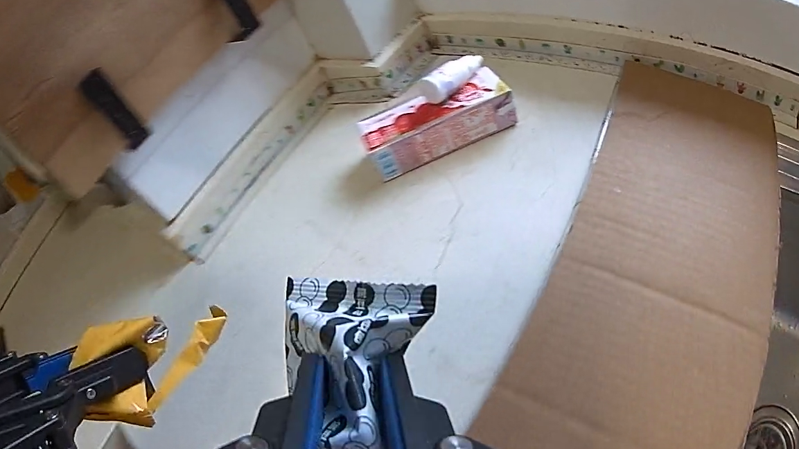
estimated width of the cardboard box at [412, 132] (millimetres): 45
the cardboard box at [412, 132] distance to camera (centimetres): 33.9
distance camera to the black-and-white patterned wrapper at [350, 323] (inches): 4.5
